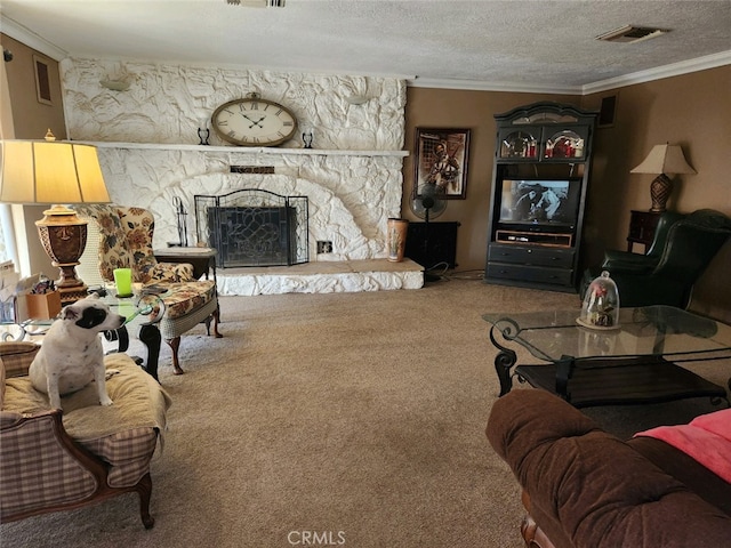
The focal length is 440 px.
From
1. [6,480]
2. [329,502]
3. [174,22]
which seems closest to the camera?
[6,480]

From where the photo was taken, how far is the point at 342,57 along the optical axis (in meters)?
4.15

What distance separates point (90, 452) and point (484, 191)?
4.90m

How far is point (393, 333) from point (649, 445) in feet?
7.39

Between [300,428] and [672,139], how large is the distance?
14.5 ft

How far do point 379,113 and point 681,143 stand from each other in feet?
9.75

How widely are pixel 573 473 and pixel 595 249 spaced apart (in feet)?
16.8

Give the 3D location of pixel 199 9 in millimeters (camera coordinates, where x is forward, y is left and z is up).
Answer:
(2914, 1089, 1733)

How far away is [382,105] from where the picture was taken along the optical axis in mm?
4953

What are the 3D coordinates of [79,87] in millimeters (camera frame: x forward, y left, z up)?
(4340, 2792, 1823)

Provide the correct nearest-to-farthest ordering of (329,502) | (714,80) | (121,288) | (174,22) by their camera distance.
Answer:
(329,502) < (121,288) < (174,22) < (714,80)

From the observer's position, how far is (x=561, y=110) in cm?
452

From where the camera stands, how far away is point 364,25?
3.16 m

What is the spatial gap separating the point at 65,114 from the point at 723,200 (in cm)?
609

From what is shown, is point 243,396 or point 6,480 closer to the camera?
point 6,480

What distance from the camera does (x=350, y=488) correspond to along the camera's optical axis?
175 centimetres

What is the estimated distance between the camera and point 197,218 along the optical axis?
4.69m

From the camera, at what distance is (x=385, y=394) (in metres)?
2.49

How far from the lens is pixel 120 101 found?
4.46 m

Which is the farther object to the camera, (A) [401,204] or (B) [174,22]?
(A) [401,204]

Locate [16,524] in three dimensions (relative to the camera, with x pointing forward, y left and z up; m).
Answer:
(1.54, 1.21, -0.87)

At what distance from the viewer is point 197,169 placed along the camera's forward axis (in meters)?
4.68

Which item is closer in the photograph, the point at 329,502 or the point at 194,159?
the point at 329,502
